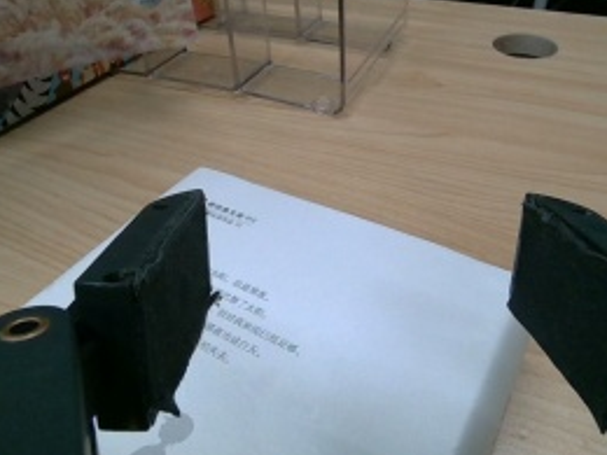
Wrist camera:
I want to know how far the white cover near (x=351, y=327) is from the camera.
16.1 centimetres
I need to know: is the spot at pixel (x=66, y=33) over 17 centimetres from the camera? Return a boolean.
true
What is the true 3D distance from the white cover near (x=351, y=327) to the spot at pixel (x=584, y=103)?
26.1 centimetres
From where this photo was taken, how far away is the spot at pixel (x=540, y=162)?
28.1 centimetres
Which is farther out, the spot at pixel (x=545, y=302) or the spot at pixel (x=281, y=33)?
the spot at pixel (x=281, y=33)
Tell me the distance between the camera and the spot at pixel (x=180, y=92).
37.2 centimetres
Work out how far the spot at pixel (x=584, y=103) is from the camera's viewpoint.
32.4 centimetres
